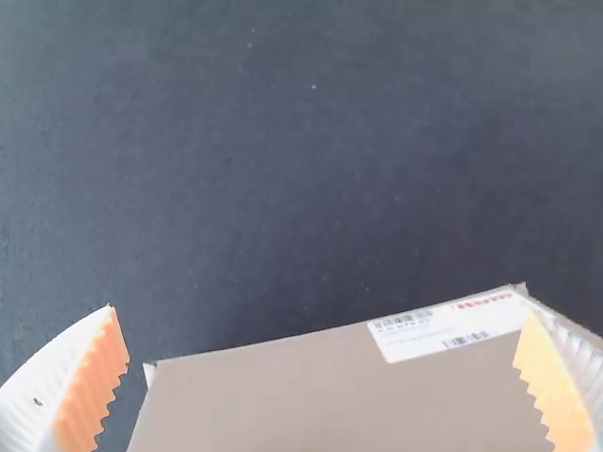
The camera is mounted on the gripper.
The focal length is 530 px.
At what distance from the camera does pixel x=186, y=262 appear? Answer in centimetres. About 32.1 cm
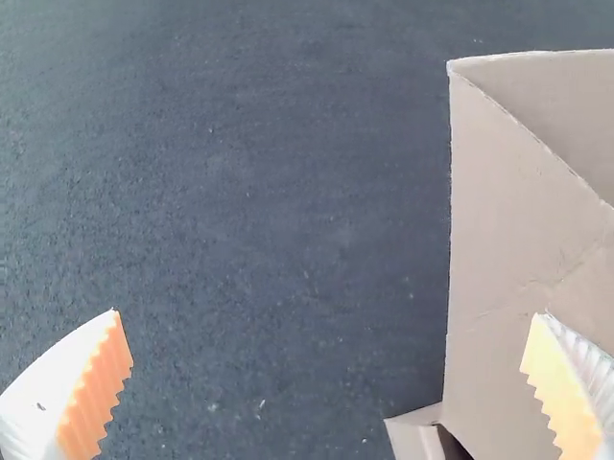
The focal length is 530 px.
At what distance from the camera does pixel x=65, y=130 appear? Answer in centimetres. About 30.1 cm
